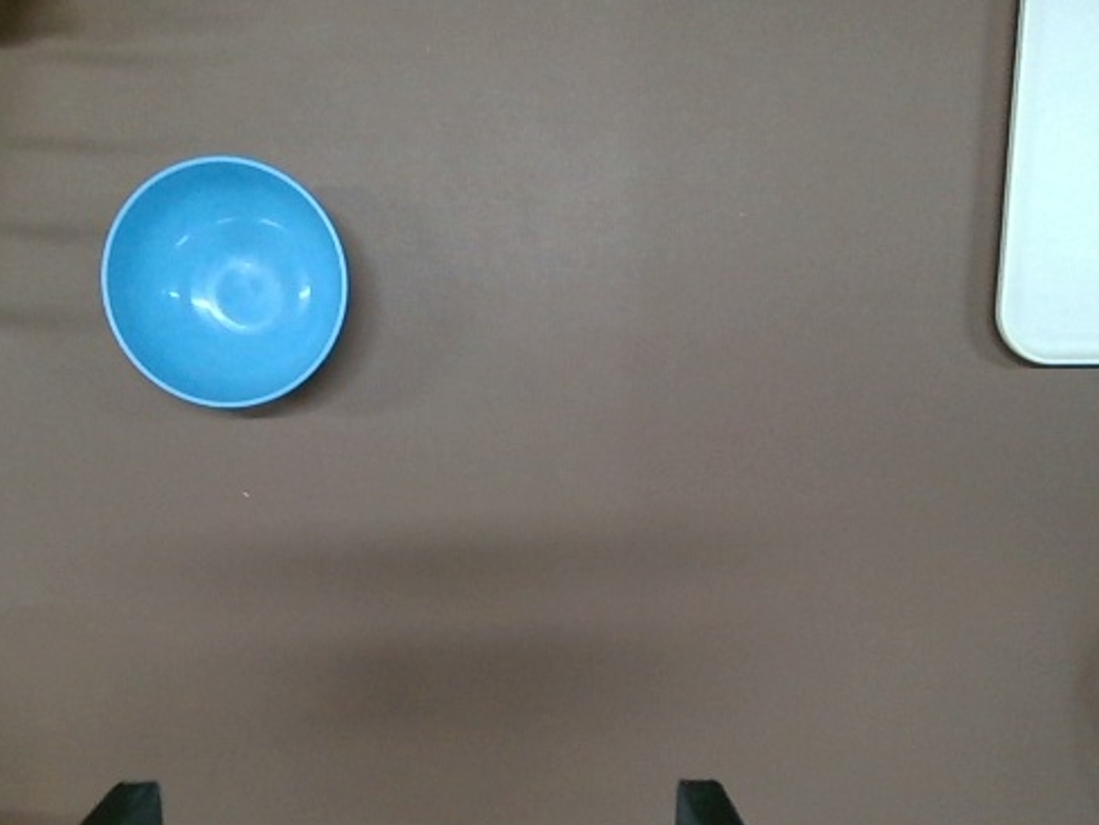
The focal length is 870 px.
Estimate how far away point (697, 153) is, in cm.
51.2
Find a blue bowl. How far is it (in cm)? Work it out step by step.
Position in the image: (223, 268)
Edges: (224, 158), (224, 405)
Apparent size = 405 - 158 = 247 px
Real size ≈ 13.4 cm
Depth = focal length × real size / apparent size = 870 × 13.4 / 247 = 47.2 cm
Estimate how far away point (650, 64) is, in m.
0.505
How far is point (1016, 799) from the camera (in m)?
0.567
